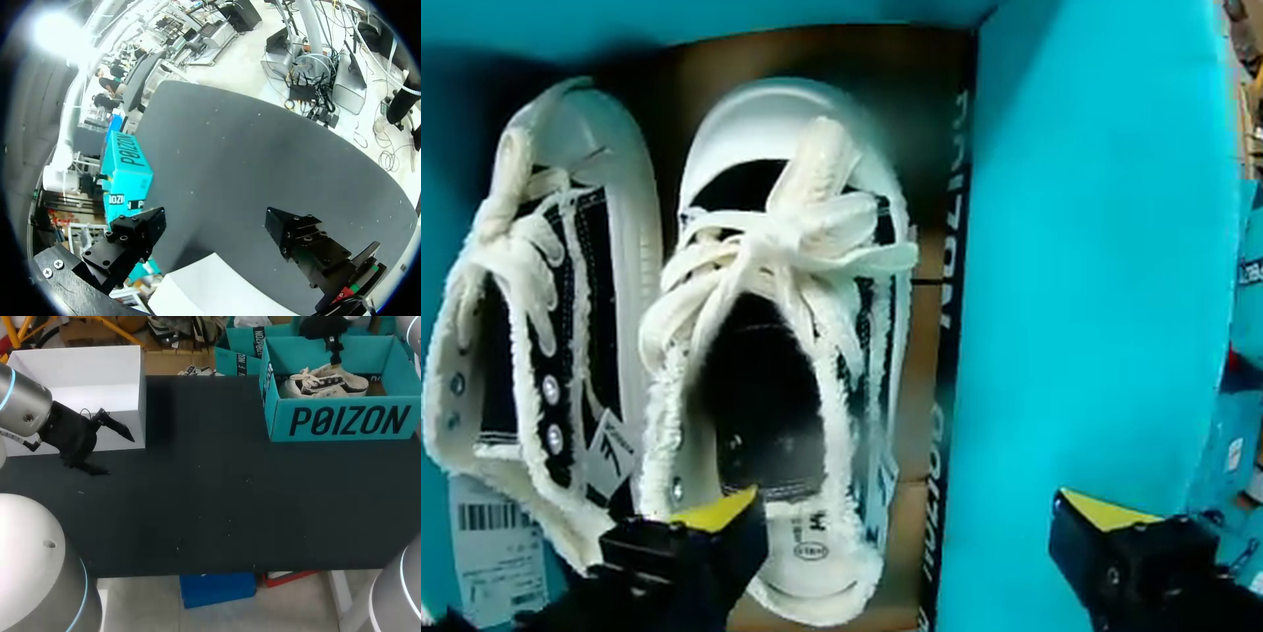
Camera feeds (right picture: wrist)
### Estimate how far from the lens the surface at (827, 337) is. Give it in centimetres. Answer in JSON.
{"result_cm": 12}

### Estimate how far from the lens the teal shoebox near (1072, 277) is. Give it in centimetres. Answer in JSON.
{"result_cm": 11}

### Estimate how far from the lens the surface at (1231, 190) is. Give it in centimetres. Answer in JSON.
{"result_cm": 5}

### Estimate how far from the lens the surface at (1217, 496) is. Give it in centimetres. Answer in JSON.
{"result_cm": 80}

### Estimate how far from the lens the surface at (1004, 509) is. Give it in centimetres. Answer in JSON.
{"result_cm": 14}

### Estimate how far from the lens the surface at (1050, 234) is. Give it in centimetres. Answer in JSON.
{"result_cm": 12}

